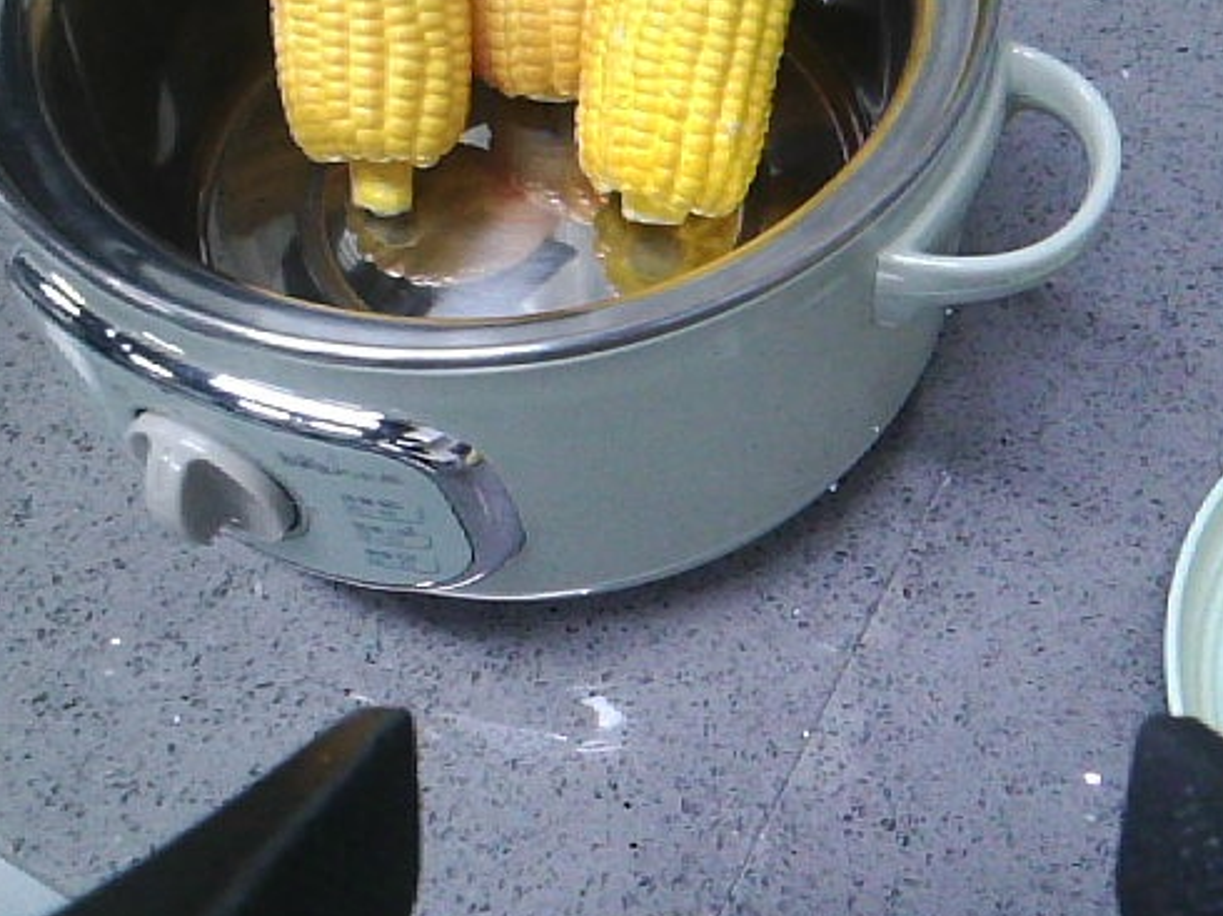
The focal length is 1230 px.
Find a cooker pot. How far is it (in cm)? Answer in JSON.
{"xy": [570, 443], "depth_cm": 26.1}
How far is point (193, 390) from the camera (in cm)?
24.8
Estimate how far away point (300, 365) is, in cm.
23.8
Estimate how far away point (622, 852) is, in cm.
32.5
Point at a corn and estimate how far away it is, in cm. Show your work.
Location: (370, 6)
Opposite edges: (278, 73), (470, 73)
Size in pixels = 470 - 278 = 192 px
Real size ≈ 4.7 cm
Distance = focal length × real size / size in pixels = 1230 × 4.7 / 192 = 30.1 cm
